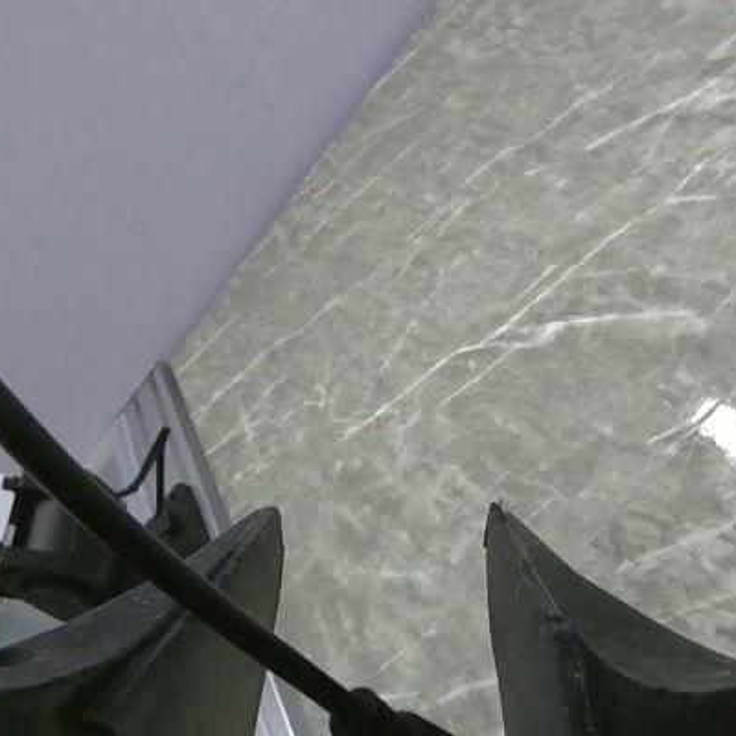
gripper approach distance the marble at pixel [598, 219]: 291 mm.
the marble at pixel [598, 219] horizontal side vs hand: Right.
